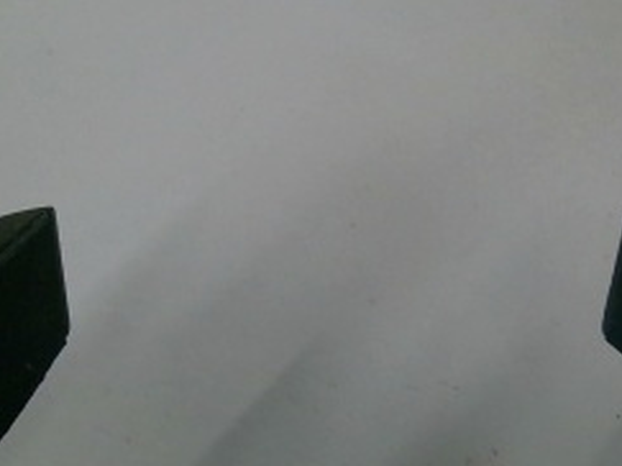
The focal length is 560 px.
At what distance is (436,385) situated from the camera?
5.28 inches

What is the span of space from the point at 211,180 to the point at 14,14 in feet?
0.40

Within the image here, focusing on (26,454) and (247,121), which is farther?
(247,121)

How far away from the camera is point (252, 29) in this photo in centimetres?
19.7

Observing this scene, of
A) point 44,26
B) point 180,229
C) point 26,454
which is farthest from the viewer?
point 44,26

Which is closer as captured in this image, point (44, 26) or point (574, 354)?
point (574, 354)

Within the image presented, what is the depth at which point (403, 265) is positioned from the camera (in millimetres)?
149

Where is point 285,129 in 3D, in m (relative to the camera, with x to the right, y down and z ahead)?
(-0.008, -0.033, 0.174)

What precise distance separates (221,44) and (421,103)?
0.07 meters

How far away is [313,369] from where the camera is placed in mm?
138

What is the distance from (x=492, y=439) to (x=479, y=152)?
0.261 feet

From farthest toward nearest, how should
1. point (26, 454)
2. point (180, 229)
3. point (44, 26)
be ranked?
point (44, 26) > point (180, 229) > point (26, 454)

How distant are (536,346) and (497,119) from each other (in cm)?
7.0

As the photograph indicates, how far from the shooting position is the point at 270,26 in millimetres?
197

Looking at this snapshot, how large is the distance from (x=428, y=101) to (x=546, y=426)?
0.10 metres

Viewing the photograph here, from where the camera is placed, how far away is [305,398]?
0.14m

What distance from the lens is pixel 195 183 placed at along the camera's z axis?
0.17 meters

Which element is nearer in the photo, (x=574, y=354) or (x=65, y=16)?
(x=574, y=354)

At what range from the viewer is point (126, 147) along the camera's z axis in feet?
0.58

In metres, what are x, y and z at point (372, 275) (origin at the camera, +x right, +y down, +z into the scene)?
(0.016, 0.011, 0.149)

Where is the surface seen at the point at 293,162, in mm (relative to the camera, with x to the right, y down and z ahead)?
(-6, -21, 168)

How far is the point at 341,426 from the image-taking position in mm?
132

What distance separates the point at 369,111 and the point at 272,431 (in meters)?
0.10
